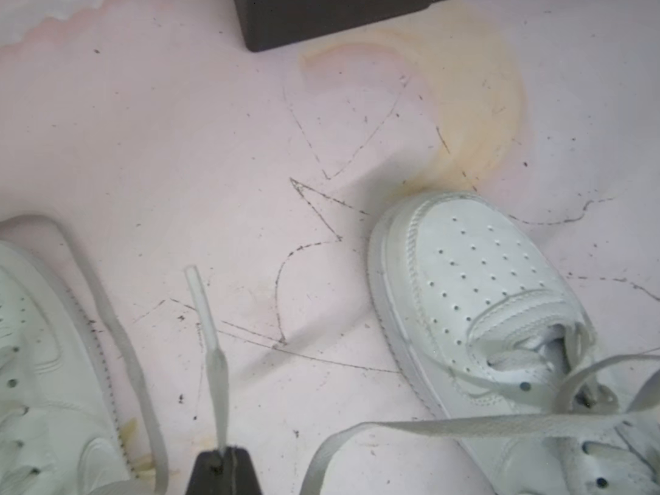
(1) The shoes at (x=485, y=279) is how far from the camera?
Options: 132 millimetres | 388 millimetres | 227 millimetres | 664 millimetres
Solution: 227 millimetres
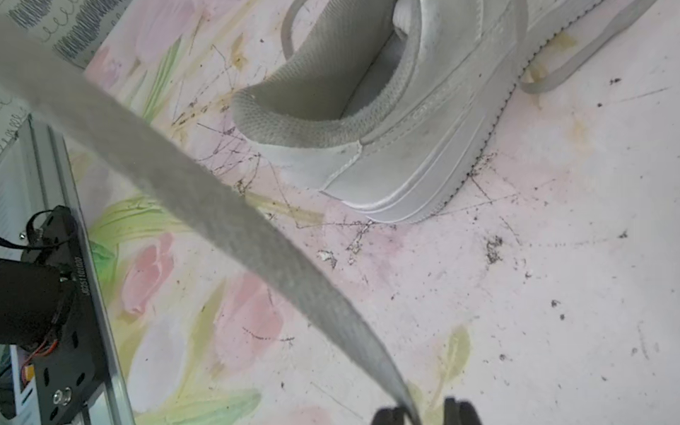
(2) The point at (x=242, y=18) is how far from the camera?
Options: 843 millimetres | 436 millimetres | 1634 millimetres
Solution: 436 millimetres
